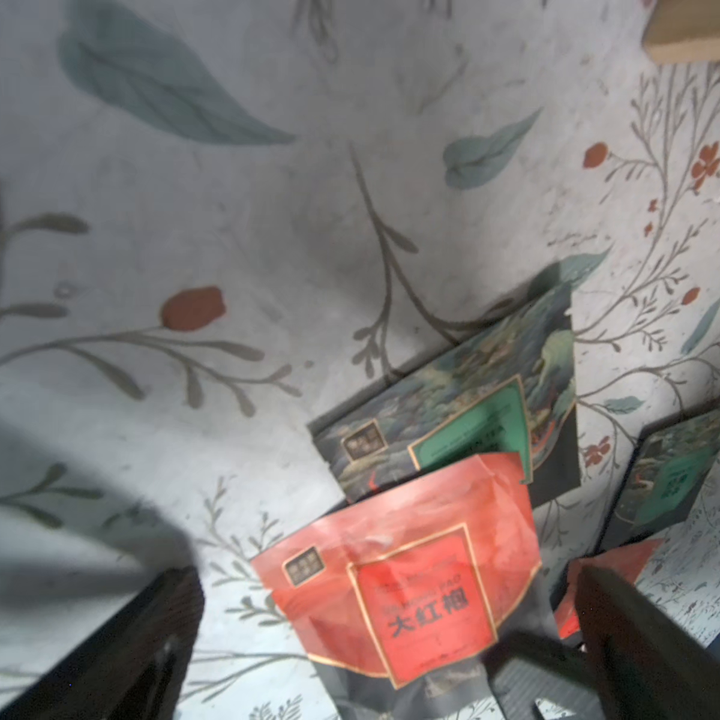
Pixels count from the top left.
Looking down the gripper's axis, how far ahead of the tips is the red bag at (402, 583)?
Something like 1.7 centimetres.
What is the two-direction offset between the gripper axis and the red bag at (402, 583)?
Move the gripper 0.5 centimetres to the right and 2.2 centimetres down.
